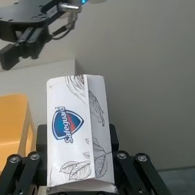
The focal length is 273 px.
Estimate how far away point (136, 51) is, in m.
0.839
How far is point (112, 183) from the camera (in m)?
0.141
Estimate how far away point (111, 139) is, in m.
0.157
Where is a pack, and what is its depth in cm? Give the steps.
Position in the image: (73, 139)
Edges: (47, 132), (109, 129)
Size in the image = √((109 − 47)² + (132 − 129)²) = 62 px
Physical size ≈ 3.5 cm
Distance = focal length × physical size / size in the image = 273 × 3.5 / 62 = 15.4 cm
